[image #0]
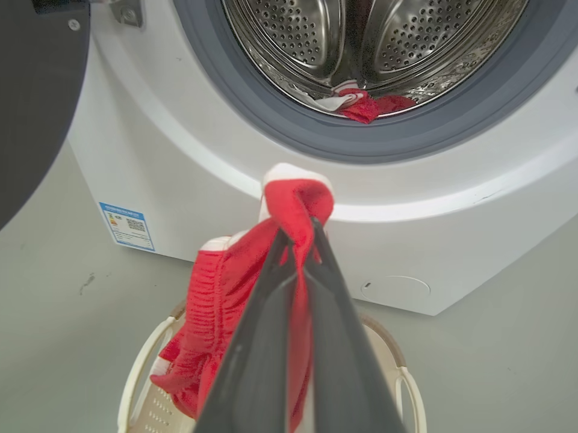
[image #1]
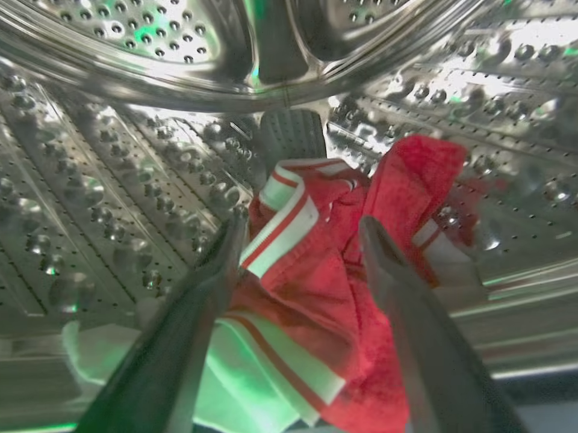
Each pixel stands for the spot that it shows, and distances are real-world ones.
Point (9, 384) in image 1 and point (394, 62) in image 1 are 37.1 cm apart.
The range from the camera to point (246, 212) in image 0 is 40.8 cm.
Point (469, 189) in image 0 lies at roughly 33.0 cm from the camera.
